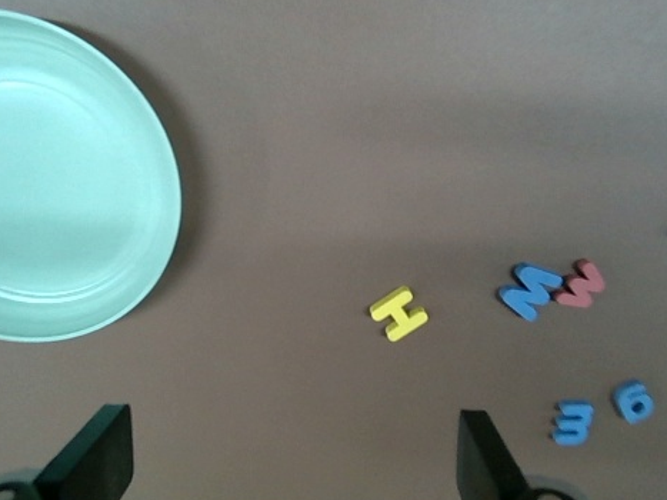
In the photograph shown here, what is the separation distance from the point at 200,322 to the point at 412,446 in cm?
19.4

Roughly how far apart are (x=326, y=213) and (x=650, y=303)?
0.822 ft

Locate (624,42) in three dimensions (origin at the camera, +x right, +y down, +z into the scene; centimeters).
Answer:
(18.1, -12.9, 33.7)

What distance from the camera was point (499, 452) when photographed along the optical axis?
0.128m

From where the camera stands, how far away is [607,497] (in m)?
0.476

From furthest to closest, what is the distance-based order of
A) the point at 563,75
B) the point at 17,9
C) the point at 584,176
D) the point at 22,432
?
the point at 22,432 → the point at 584,176 → the point at 563,75 → the point at 17,9

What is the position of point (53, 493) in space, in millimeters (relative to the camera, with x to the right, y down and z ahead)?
(-58, 50, 115)

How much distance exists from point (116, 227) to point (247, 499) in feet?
0.801

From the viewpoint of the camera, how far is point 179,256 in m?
0.367

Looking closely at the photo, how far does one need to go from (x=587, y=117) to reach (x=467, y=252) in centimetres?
11.6

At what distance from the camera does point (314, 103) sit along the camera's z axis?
0.338 m

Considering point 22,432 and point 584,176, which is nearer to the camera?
point 584,176

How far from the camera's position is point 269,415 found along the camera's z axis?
420 millimetres

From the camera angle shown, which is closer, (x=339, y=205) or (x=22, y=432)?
(x=339, y=205)

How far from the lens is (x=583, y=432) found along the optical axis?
0.439 metres

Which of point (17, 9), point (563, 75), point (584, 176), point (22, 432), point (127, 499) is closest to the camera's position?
point (17, 9)

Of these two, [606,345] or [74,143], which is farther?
[606,345]

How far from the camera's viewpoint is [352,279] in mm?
383

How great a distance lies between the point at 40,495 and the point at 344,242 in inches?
10.80

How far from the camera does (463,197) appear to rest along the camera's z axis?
14.47 inches

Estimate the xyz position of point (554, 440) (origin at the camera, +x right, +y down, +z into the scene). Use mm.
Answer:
(178, 153, 448)

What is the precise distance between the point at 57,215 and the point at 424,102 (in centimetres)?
24.2

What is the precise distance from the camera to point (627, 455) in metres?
0.460
